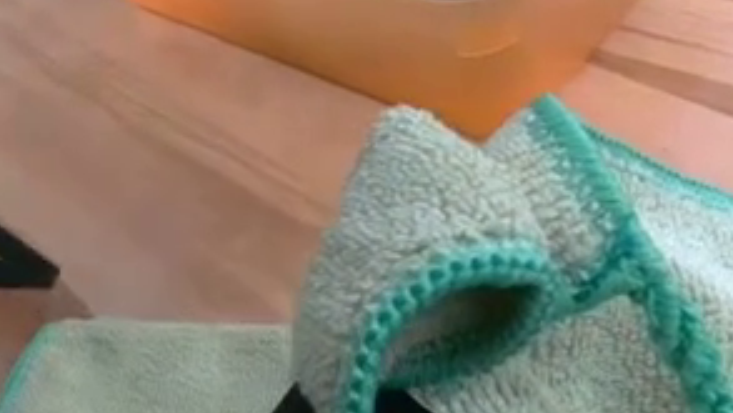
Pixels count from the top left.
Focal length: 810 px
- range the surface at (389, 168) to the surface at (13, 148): 30.6 cm
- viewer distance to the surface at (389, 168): 11.0 cm
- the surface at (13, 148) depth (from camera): 36.5 cm
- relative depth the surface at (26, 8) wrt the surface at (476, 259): 34.3 cm
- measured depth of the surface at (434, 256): 9.5 cm
